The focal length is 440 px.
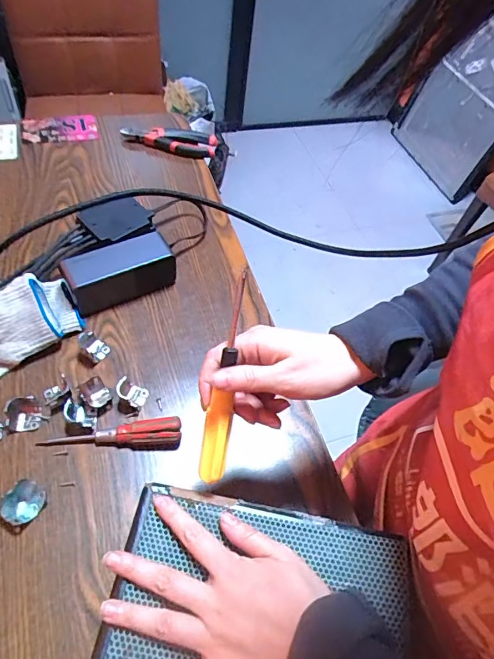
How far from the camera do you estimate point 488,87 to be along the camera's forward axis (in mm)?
1594

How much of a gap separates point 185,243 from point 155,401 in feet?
0.754

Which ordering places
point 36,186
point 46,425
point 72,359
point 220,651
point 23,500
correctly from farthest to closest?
1. point 36,186
2. point 72,359
3. point 46,425
4. point 23,500
5. point 220,651

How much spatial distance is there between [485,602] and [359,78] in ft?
8.135

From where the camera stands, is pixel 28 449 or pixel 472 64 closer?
pixel 28 449

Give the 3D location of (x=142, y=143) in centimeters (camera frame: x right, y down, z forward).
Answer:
(-16.9, -30.2, 70.6)

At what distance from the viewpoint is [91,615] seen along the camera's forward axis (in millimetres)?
355

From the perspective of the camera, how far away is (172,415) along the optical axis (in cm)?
46.6

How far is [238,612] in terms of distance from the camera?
10.60 inches

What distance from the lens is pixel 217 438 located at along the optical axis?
31.7 cm

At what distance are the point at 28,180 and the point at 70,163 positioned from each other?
0.068 metres

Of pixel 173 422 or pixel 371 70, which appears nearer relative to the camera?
pixel 173 422

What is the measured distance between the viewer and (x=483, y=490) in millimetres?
206

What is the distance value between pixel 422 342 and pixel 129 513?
29.8cm

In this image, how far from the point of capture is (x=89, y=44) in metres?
1.075

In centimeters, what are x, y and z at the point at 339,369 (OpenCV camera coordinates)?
(6.4, 2.8, 30.4)

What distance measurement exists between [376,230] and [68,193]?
1644 millimetres

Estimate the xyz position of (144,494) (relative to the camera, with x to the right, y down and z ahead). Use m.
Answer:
(-0.078, 0.126, 0.333)

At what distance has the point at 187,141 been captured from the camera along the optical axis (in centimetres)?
71.4

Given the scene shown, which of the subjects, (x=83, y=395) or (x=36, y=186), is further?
(x=36, y=186)

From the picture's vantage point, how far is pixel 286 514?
335 mm

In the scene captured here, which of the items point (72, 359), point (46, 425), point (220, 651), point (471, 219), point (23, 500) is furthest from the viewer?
point (471, 219)

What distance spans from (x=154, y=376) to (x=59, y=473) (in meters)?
0.133
